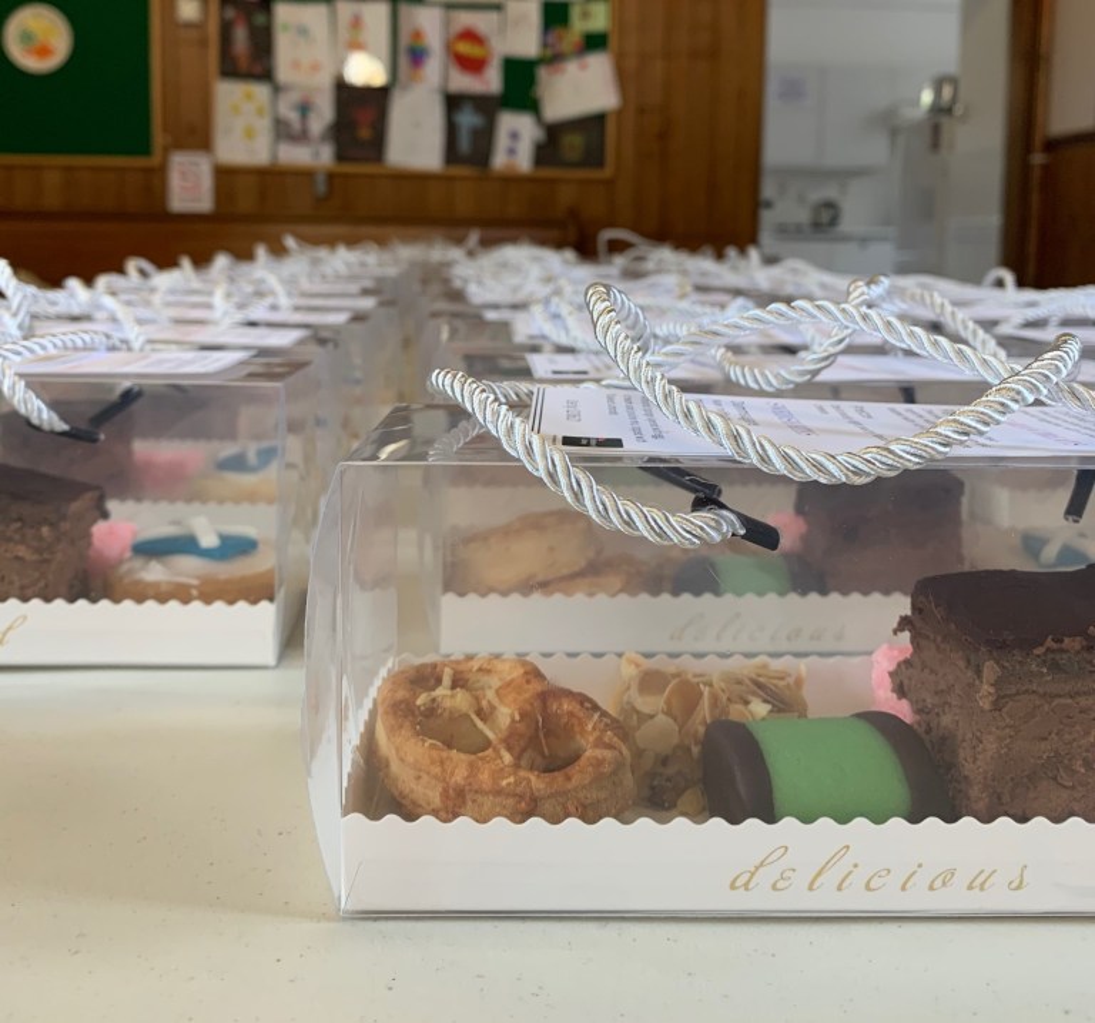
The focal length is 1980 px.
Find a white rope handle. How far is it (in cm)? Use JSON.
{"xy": [856, 460], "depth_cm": 45.9}
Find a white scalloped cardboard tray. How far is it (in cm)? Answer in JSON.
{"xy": [699, 851], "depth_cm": 47.5}
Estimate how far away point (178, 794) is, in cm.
54.6
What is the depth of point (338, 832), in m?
0.479
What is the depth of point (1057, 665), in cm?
49.7
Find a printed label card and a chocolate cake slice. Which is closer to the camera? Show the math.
Printed label card: at (136, 363), depth ≈ 70.9 cm
Chocolate cake slice: at (883, 531), depth ≈ 56.6 cm
Depths: 56.6 < 70.9
Closer to the camera: chocolate cake slice
